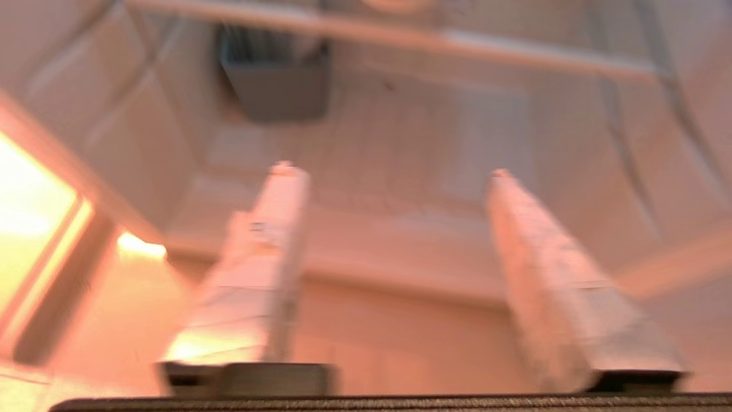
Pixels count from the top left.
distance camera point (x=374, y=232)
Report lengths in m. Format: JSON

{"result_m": 0.310}

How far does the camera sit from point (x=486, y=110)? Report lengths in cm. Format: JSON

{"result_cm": 36.8}

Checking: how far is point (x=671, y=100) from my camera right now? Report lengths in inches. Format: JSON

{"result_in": 7.0}

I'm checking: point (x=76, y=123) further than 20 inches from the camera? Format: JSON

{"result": false}

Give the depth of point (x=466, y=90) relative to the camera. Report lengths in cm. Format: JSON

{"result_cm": 37.9}

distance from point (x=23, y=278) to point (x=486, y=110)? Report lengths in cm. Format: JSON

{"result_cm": 43.5}

